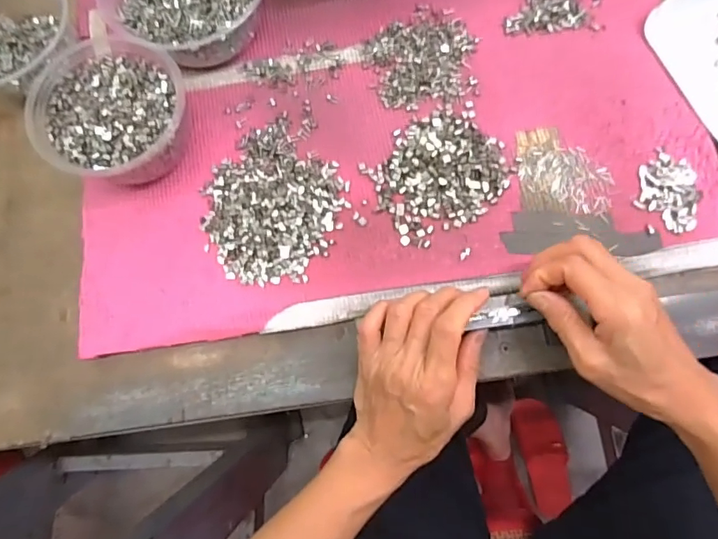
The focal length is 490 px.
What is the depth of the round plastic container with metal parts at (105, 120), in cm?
39.2
